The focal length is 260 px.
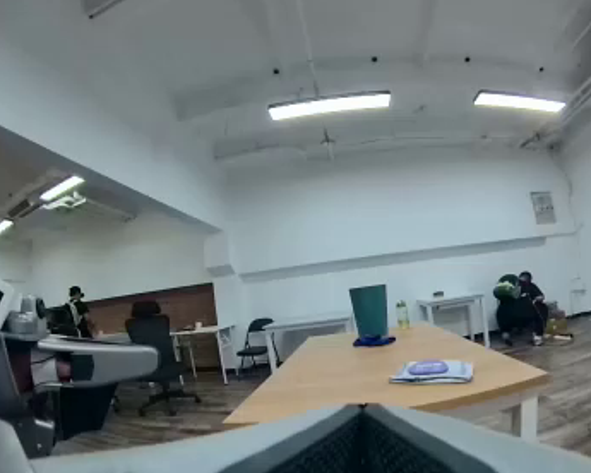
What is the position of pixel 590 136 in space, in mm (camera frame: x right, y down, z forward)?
(4291, -1807, 2263)

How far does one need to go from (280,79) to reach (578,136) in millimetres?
4584

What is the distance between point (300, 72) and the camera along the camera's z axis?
267.9 centimetres

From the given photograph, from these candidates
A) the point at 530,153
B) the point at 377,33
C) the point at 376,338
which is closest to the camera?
the point at 376,338

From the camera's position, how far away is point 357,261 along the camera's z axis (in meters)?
3.585

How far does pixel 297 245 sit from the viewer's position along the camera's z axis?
3740mm

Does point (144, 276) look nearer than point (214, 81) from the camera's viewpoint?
No

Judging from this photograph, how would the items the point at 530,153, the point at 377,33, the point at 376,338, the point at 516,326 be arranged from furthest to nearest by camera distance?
the point at 530,153, the point at 516,326, the point at 377,33, the point at 376,338

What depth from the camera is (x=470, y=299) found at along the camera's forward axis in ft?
8.892

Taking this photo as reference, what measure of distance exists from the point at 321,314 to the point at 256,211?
1.792m

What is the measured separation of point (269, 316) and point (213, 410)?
161.0 centimetres

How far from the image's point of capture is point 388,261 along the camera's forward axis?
3.488m

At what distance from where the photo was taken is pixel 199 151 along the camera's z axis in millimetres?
3469

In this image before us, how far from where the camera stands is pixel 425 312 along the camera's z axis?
3.194 metres

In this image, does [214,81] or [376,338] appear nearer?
[376,338]

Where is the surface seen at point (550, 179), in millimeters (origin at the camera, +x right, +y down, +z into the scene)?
(4198, -1177, 3030)

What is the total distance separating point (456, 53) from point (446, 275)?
288.3 centimetres

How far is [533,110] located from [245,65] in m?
3.934

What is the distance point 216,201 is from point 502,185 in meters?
4.341

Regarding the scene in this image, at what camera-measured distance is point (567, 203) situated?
2.868 m

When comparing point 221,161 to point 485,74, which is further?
point 221,161

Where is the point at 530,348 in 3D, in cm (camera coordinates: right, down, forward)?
(267.4, 126.9, 200.2)

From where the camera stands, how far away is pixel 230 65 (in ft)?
8.509
